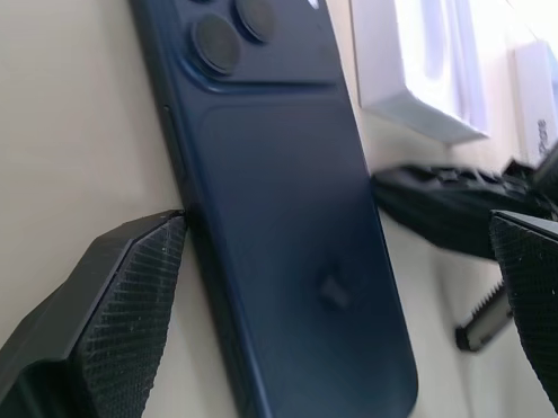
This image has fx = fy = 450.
- I need to know if point (x=346, y=38) is closer than 7 cm to the camera.
- No
- Between point (x=121, y=312) and point (x=279, y=87), which is at greater depth?
- Point (x=279, y=87) sits farther back.
- does point (x=280, y=273) sit further than 15 cm away from the lens
- No
- Give the depth of point (x=256, y=339) relative to the camera. Give it in cm.
- Looks like 10.4 cm.
- Please give distance of point (x=280, y=273) from point (x=121, y=312). Give it in cm.
- About 5.0 cm apart.
- Where along the depth axis is point (x=341, y=195), counting from the camera (cm)?
- It's roughly 14.3 cm from the lens.
